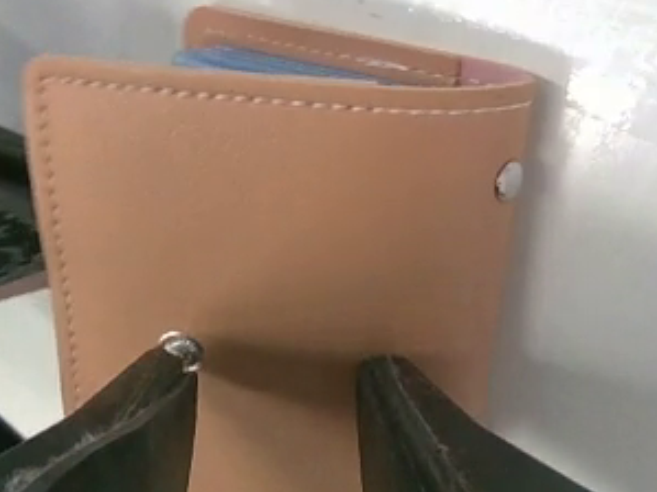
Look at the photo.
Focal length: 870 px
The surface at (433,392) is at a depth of 119 millimeters.
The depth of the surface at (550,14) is 136 millimeters.
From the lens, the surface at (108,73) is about 137 millimeters away.
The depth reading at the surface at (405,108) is 132 millimeters.
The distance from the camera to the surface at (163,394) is 118 millimeters.
